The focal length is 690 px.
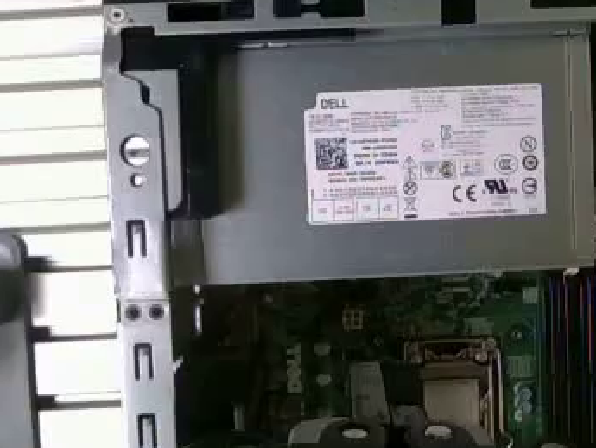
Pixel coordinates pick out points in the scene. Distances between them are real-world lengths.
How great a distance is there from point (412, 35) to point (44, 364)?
0.29 meters

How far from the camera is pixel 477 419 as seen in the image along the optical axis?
367mm

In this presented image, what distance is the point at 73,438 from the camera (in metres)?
0.40

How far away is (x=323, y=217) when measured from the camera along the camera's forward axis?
22.2cm

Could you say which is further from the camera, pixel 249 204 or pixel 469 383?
pixel 469 383

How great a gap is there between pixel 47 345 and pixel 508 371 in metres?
0.26

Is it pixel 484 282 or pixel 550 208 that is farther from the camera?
pixel 484 282

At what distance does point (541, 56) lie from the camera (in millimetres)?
216

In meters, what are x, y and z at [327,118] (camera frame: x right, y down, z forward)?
(0.010, -0.034, 0.220)

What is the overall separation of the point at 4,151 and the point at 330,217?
239mm

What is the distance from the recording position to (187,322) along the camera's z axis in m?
0.24

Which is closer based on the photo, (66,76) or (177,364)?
(177,364)

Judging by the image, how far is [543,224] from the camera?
0.22 metres

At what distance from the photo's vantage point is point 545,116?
8.55 inches

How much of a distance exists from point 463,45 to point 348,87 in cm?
4.0

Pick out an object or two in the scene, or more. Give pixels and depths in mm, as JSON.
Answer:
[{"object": "power supply", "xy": [258, 160], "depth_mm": 221}]

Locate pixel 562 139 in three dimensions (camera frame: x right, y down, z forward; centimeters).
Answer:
(8.6, -2.8, 21.8)

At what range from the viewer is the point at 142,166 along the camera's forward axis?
208 mm
